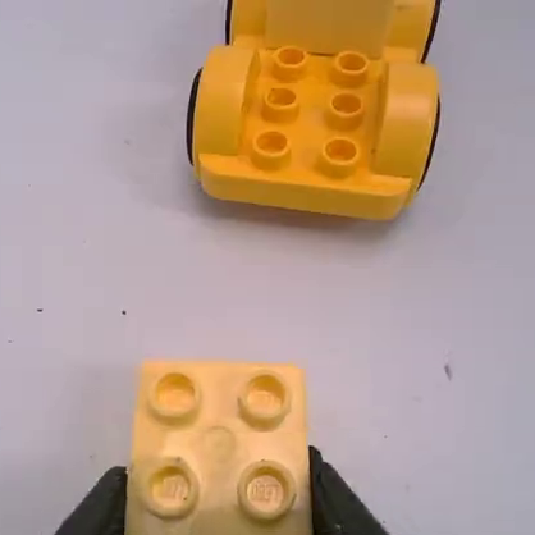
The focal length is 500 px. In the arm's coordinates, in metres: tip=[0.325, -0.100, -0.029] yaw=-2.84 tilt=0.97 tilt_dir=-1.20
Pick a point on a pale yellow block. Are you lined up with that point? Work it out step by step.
Pale yellow block: pixel (219, 487)
Going straight down, the gripper lands at: (219, 493)
Gap right in the picture: about 0.001 m
Gap up in the picture: about 0.000 m
Picture right, in the arm's axes = (cos(yaw), sin(yaw)) = (cos(-2.84), sin(-2.84)) = (-0.955, -0.297)
Picture up, in the arm's axes = (-sin(yaw), cos(yaw)) = (0.297, -0.955)
Move = gap right * picture right + gap up * picture up = 0.001 * (-0.955, -0.297) + 0.000 * (0.297, -0.955) = (-0.001, 0.000) m
Target = tip + move = (0.325, -0.100) + (-0.001, 0.000) = (0.324, -0.100) m
Length of the move = sqrt((-0.001)^2 + 0.000^2) = 0.001 m
Lined up (within 0.02 m)? 0.001 < 0.02, so yes
